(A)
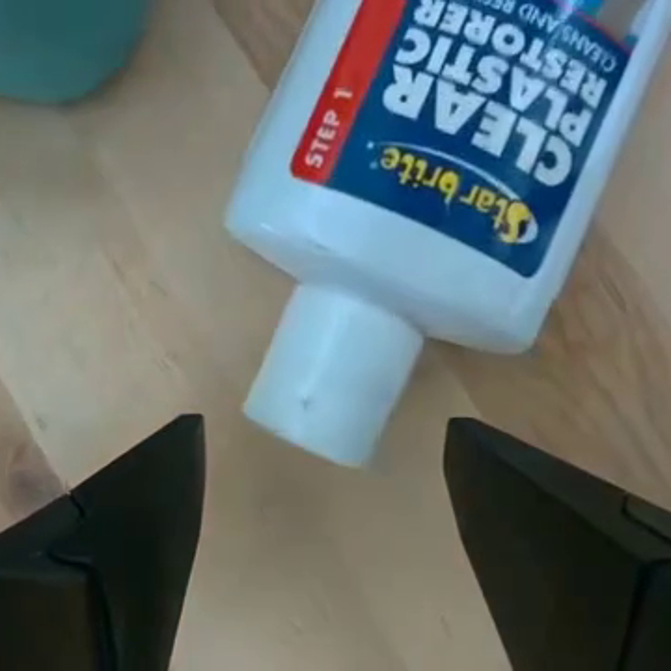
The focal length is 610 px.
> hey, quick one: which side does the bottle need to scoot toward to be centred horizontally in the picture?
left
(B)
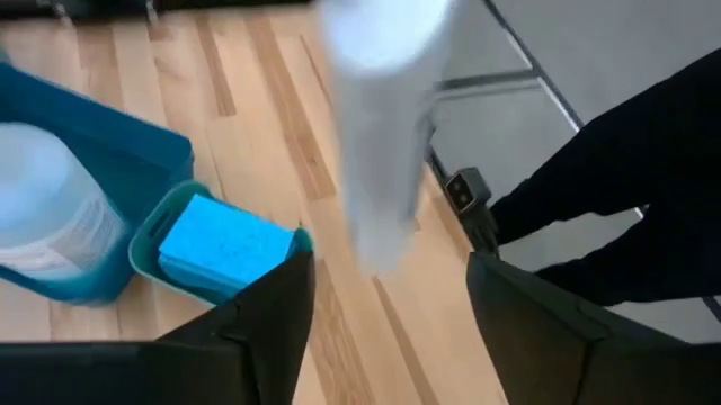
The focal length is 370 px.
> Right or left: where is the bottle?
left
